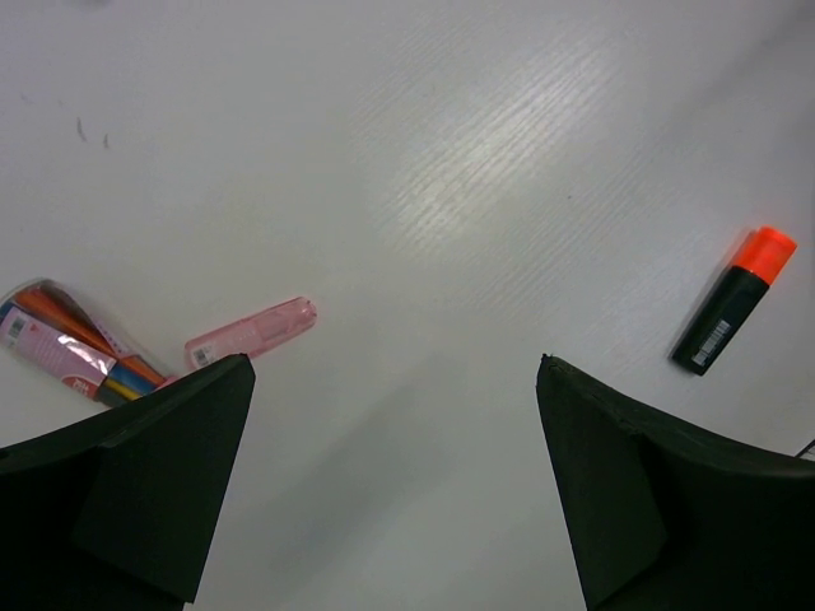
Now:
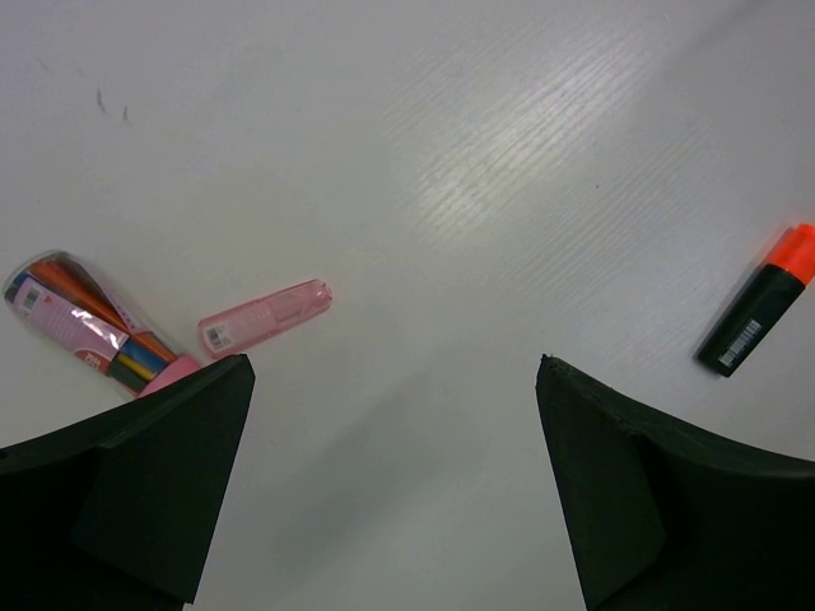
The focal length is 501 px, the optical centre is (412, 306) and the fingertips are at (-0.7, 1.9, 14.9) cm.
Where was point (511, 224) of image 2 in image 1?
[488, 237]
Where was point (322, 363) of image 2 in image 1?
[309, 379]
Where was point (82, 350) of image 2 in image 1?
[69, 377]
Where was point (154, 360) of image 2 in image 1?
[142, 383]
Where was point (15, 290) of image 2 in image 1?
[1, 320]
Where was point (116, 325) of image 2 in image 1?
[103, 350]
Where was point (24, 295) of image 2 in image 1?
[10, 325]
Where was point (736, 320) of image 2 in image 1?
[707, 320]
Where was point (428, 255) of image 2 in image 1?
[409, 269]
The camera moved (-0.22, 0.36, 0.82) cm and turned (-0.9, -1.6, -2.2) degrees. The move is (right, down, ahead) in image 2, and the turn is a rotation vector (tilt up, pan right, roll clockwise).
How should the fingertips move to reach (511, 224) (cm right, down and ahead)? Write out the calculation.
Match in image 1: (488, 237)
Lens distortion: small
Corrected for the turn = (488, 237) rotated by (0.9, 1.6, 2.2) degrees = (505, 232)
Disparity in y = 232 - 224 = 8 px, too small to triangulate
Depth by eye: about 31.3 cm
Right of the camera = (x - centre x) * depth / focal length = (511 - 412) * 31.3 / 501 = 6.2 cm
Down from the camera = (y - centre y) * depth / focal length = (224 - 306) * 31.3 / 501 = -5.1 cm
Offset = (right, down, depth) - fingertips = (6.2, -5.1, 31.3) - (-0.7, 1.9, 14.9) = (6.9, -7.0, 16.4) cm
If I closed now, would that point be between the fingertips? no
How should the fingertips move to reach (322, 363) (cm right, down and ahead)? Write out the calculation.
Match in image 1: (309, 379)
Lens distortion: small
Corrected for the turn = (309, 379) rotated by (0.9, 1.6, 2.2) degrees = (321, 367)
Disparity in y = 367 - 363 = 4 px, too small to triangulate
Depth by eye: about 31.8 cm
Right of the camera = (x - centre x) * depth / focal length = (322 - 412) * 31.8 / 501 = -5.7 cm
Down from the camera = (y - centre y) * depth / focal length = (363 - 306) * 31.8 / 501 = 3.6 cm
Offset = (right, down, depth) - fingertips = (-5.7, 3.6, 31.8) - (-0.7, 1.9, 14.9) = (-5.0, 1.7, 16.9) cm
If I closed now, would that point be between the fingertips? no
